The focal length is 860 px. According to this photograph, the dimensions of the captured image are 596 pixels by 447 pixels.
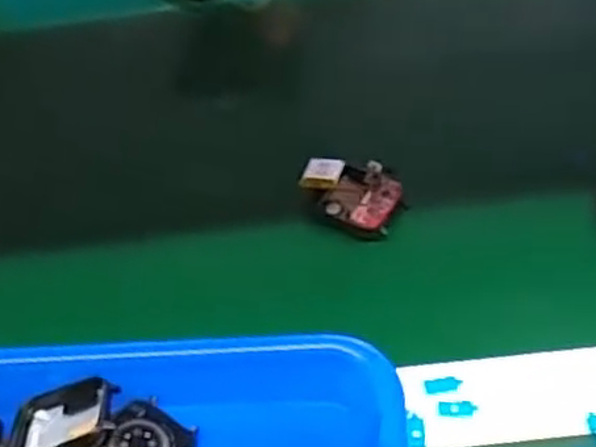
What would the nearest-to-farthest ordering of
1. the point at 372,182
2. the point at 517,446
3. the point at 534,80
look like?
the point at 517,446
the point at 372,182
the point at 534,80

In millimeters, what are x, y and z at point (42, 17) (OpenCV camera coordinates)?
(-209, -168, 707)

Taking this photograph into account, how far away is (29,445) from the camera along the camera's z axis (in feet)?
1.13

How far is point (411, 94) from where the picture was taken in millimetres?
1173

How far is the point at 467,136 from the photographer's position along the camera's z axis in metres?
1.19

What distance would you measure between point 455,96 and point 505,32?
0.333 feet

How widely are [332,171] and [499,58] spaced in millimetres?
775

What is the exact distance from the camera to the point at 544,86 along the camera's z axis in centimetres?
116.8

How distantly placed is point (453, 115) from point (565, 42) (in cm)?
16.7

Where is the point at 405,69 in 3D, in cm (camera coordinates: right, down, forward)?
(14.2, -20.3, 116.1)

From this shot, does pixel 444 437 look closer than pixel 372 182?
Yes

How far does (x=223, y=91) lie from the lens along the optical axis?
40.13 inches

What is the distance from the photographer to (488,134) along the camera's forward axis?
3.894ft

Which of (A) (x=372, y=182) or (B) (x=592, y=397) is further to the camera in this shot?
(A) (x=372, y=182)

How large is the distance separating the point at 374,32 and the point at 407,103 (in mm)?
104

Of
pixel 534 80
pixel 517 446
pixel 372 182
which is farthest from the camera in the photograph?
pixel 534 80

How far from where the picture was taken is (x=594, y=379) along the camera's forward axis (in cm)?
36.9

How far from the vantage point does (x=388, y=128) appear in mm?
1184

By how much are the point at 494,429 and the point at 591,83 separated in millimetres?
905

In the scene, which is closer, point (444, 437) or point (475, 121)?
point (444, 437)

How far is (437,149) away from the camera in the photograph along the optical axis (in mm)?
1192

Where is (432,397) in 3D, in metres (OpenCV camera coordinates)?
(0.058, 0.075, 0.367)

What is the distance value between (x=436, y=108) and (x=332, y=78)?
0.15 meters
